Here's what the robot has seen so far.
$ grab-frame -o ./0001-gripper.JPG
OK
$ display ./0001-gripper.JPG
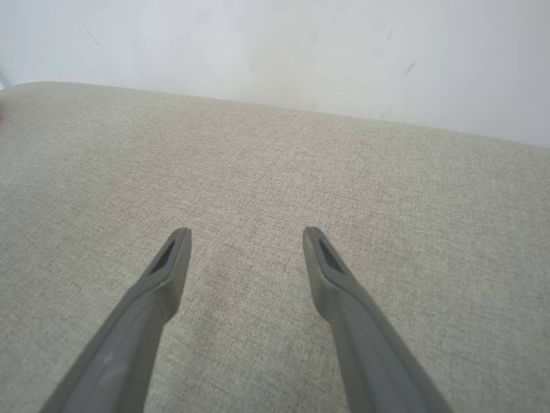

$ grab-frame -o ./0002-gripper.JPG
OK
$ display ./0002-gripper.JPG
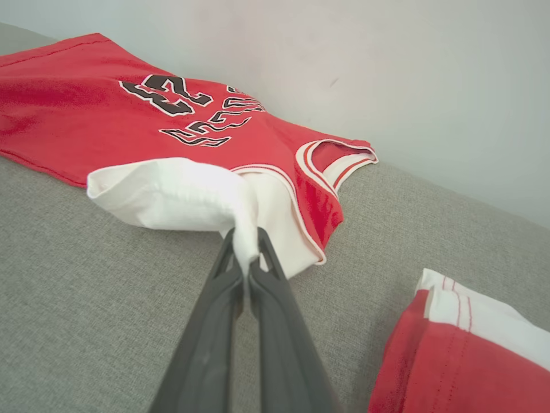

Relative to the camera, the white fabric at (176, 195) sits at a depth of 12.4 cm.
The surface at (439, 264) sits 22.3 cm from the camera.
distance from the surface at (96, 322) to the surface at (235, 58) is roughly 41.0 cm
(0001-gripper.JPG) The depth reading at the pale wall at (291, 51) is 38.5 cm.
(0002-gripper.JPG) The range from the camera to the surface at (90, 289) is 15.6 cm.
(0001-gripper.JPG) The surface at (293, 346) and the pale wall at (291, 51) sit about 38.4 cm from each other.
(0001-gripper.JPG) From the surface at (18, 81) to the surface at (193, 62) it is 61.8 cm.
